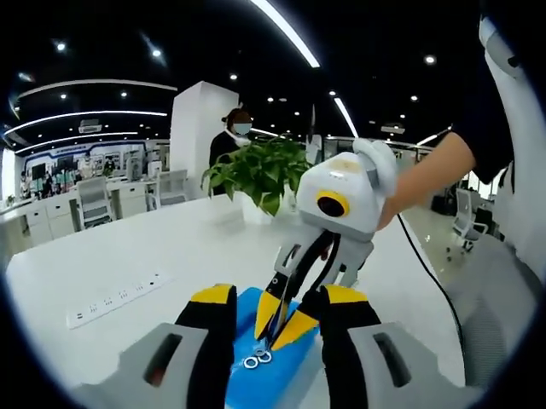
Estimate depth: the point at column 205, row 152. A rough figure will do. In this image, the depth of the point at column 205, row 152 is roughly 301 centimetres.
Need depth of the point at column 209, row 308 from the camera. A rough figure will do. The point at column 209, row 308 is at a depth of 7 centimetres.
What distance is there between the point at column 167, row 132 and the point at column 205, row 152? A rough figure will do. The point at column 167, row 132 and the point at column 205, row 152 sit about 323 centimetres from each other.
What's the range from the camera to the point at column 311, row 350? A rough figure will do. The point at column 311, row 350 has a depth from the camera of 18 centimetres.
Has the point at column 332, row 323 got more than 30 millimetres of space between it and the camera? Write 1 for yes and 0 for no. 1
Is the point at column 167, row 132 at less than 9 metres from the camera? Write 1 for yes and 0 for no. 1
